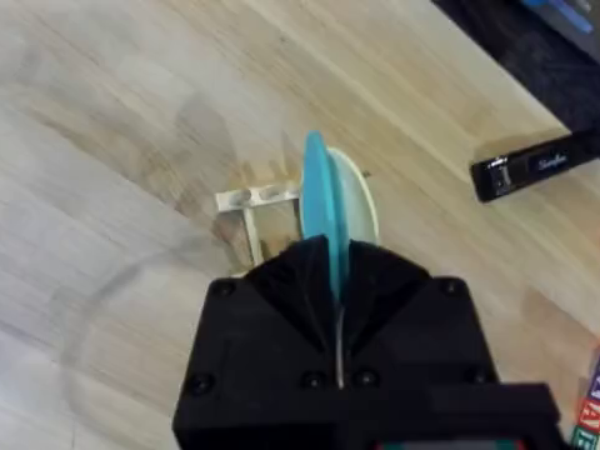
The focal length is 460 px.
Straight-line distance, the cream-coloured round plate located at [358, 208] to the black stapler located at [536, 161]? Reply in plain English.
About 22.3 cm, straight-line.

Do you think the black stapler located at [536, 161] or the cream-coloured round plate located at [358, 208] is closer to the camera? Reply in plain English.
The cream-coloured round plate is closest.

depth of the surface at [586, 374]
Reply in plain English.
Approximately 49.3 cm.

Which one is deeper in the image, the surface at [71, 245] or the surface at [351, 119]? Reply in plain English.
The surface at [351, 119] is the farther one.

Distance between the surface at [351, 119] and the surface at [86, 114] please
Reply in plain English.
Looks like 22.0 cm.

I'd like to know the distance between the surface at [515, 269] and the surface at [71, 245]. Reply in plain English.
Somewhere around 41.6 cm.

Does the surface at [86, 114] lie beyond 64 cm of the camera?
no

